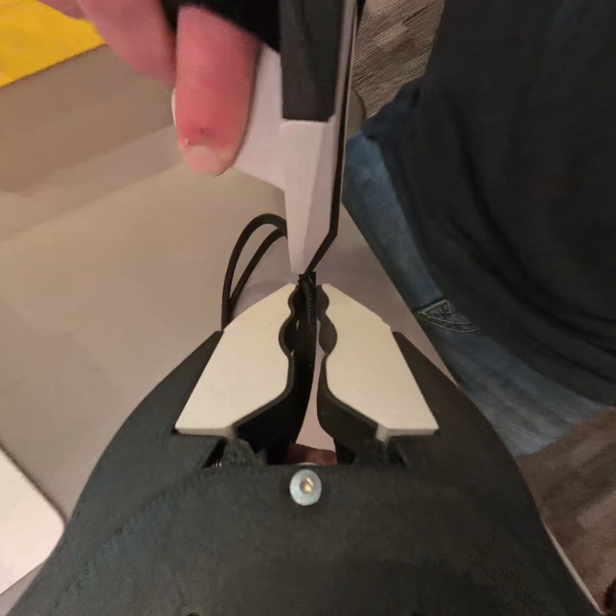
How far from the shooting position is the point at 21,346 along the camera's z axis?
9.75 inches

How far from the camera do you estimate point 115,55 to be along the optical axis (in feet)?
0.790

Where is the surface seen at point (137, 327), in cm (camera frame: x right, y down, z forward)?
(-16.7, 1.9, 25.4)

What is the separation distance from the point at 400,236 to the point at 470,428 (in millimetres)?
260

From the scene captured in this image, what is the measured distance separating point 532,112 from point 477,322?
17.8 centimetres

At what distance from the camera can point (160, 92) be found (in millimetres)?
245

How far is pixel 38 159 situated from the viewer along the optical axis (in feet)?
0.791

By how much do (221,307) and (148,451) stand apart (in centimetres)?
20.8

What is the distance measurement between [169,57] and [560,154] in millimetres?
216

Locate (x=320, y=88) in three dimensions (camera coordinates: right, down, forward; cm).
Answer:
(0.3, -5.7, 6.7)

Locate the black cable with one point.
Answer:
[305,320]

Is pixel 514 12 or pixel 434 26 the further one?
pixel 434 26

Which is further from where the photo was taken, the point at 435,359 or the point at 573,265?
the point at 435,359

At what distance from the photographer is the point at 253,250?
0.845 ft

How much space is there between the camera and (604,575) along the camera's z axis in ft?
3.602

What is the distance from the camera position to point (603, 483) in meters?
1.082

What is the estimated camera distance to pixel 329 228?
0.110m

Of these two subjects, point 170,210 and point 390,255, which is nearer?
point 170,210
